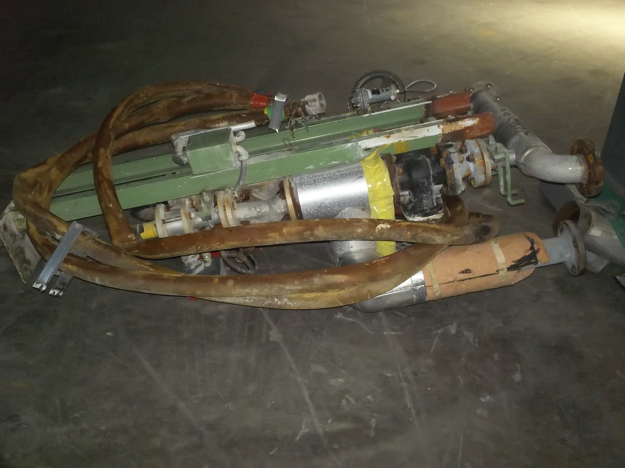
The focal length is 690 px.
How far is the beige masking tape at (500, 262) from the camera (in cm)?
238.8
